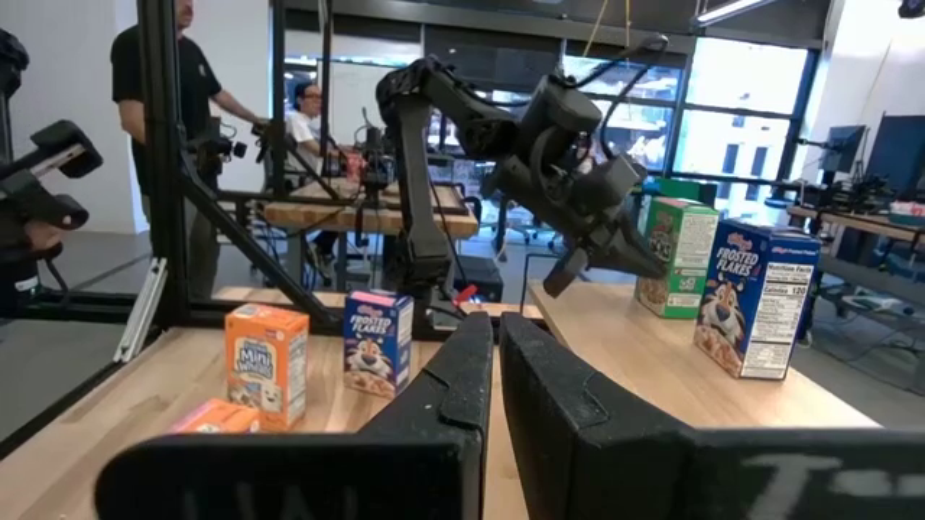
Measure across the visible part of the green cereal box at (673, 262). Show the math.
Physical size ≈ 12.7 cm
Edges: (662, 317), (686, 199)
Size in pixels = √((686 - 662)² + (317 - 199)²) = 120 px
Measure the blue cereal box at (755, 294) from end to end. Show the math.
Physical size ≈ 12.2 cm
Edges: (739, 376), (770, 227)
Size in pixels = √((770 - 739)² + (376 - 227)²) = 152 px
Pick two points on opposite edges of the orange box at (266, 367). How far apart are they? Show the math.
Physical size ≈ 8.0 cm
Edges: (227, 366), (305, 369)
Size in pixels = √((305 - 227)² + (369 - 366)²) = 78 px
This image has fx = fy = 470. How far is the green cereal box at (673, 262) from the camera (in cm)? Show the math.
Depth = focal length × physical size / size in pixels = 470 × 12.7 / 120 = 49.7 cm
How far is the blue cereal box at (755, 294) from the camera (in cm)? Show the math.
Depth = focal length × physical size / size in pixels = 470 × 12.2 / 152 = 37.7 cm
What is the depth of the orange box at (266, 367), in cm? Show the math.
Depth = focal length × physical size / size in pixels = 470 × 8.0 / 78 = 48.2 cm
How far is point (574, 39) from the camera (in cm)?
444.6
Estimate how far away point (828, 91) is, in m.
4.209
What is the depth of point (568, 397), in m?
0.067
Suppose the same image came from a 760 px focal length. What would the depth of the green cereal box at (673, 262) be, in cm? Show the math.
Depth = focal length × physical size / size in pixels = 760 × 12.7 / 120 = 80.4 cm
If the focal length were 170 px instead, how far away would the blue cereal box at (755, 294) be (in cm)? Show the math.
Depth = focal length × physical size / size in pixels = 170 × 12.2 / 152 = 13.6 cm
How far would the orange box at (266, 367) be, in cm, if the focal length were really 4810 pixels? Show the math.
Depth = focal length × physical size / size in pixels = 4810 × 8.0 / 78 = 493.3 cm
